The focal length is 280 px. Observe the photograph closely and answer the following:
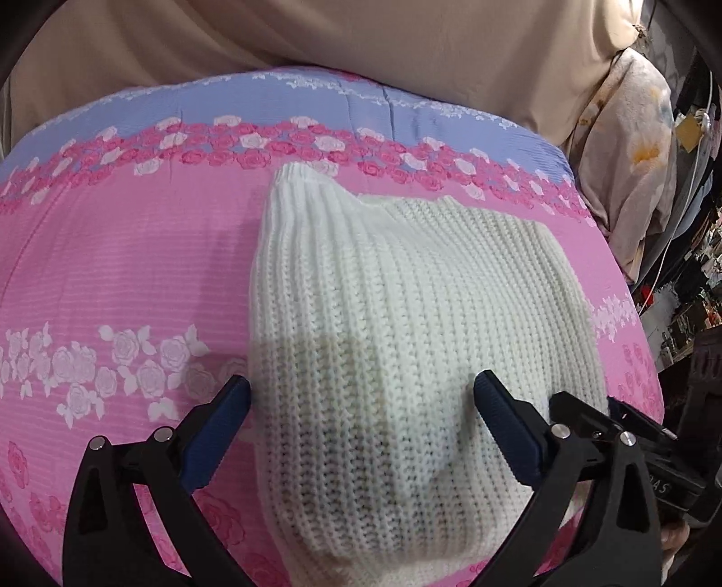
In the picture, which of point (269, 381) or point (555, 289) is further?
point (555, 289)

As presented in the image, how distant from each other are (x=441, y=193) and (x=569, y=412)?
0.250 metres

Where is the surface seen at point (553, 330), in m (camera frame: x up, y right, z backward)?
(-0.020, 0.117, -0.138)

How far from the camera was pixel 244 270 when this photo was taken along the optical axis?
17.8 centimetres

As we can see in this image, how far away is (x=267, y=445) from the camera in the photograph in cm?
9.5

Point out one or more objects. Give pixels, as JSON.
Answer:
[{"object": "bedspread", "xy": [113, 271]}]

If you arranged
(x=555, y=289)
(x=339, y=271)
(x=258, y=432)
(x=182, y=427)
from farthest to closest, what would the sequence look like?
(x=555, y=289) → (x=339, y=271) → (x=258, y=432) → (x=182, y=427)

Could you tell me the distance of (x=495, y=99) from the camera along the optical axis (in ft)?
1.466

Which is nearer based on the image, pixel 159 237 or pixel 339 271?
pixel 339 271

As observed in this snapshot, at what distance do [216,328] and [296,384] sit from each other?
8.5 cm

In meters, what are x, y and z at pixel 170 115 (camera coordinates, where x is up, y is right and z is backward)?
(0.251, -0.263, -0.248)

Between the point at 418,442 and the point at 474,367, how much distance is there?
4.4cm

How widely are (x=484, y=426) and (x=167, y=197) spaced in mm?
285

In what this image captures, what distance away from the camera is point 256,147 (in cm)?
25.1

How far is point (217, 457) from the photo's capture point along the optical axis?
7.1cm

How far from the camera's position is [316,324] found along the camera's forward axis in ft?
0.363

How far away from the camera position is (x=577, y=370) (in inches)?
4.82

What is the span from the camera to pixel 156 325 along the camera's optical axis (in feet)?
0.465
